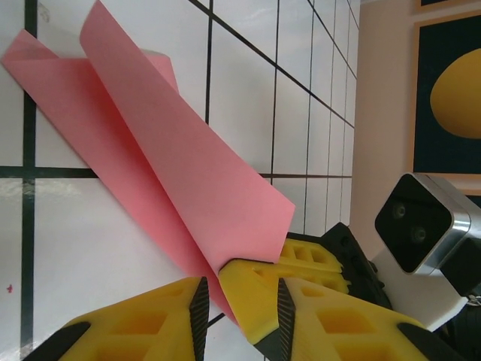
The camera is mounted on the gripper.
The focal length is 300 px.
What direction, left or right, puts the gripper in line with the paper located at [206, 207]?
left
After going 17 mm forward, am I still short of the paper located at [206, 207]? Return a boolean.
True
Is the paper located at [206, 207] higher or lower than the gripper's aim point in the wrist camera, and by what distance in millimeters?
8 up
